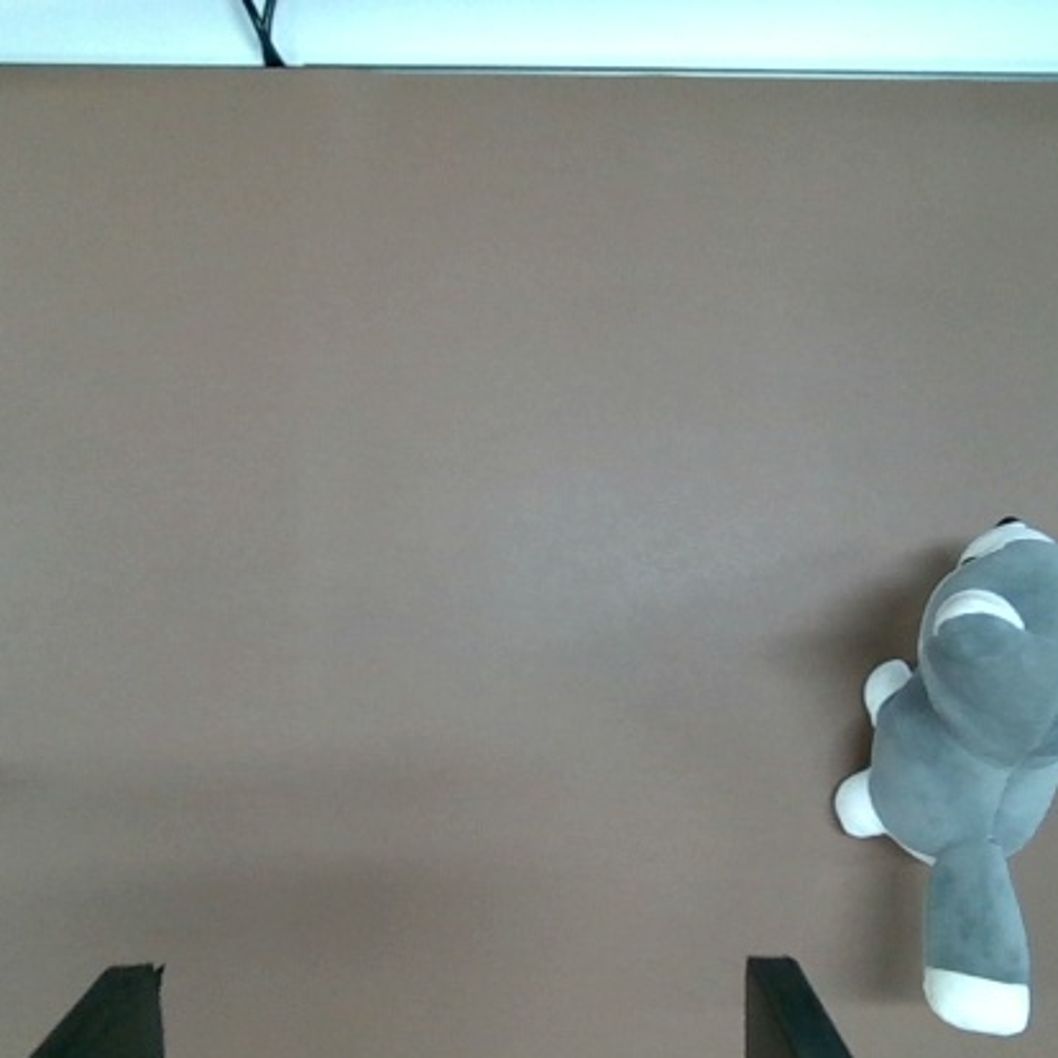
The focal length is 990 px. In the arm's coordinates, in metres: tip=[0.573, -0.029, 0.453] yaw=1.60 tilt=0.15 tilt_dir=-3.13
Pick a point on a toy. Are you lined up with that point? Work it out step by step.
Toy: at (1043, 650)
Where the gripper would land: (495, 737)
Gap right in the picture: about 0.271 m
Gap up in the picture: about 0.050 m
Picture right, in the arm's axes = (cos(yaw), sin(yaw)) = (cos(1.60), sin(1.60)) = (-0.029, 1.000)
Picture up, in the arm's axes = (-sin(yaw), cos(yaw)) = (-1.000, -0.029)
Move = gap right * picture right + gap up * picture up = 0.271 * (-0.029, 1.000) + 0.050 * (-1.000, -0.029) = (-0.058, 0.270) m
Goal = tip + move = (0.573, -0.029) + (-0.058, 0.270) = (0.515, 0.241) m
Length of the move = sqrt((-0.058)^2 + 0.270^2) = 0.276 m
Lined up (within 0.02 m)? 0.276 >= 0.02, so no
